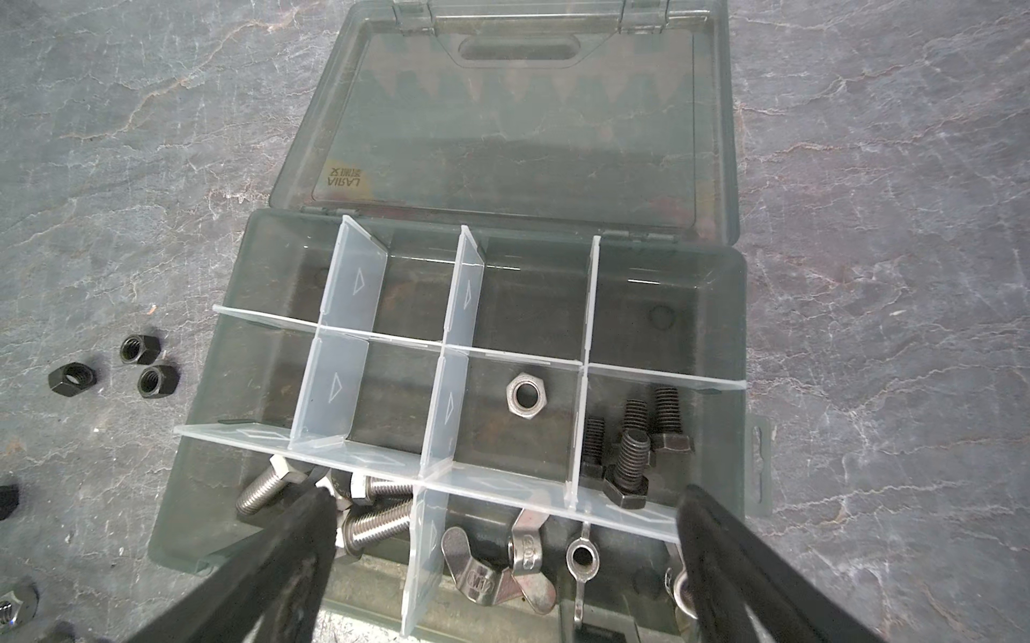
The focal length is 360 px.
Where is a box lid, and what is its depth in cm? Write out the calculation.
Position in the image: (520, 114)
Endpoints: (316, 91), (731, 123)
Size in pixels = sqrt((731 - 316)^2 + (123 - 91)^2) = 416 px
True size ≈ 31.9 cm
Depth = focal length * true size / size in pixels = 360 * 31.9 / 416 = 27.6 cm
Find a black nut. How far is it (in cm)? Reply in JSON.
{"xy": [159, 378], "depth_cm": 26.1}
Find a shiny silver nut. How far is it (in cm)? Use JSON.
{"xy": [527, 396], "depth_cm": 22.7}
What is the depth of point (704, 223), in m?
0.239
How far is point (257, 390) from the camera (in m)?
0.251
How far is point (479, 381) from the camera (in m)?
0.234
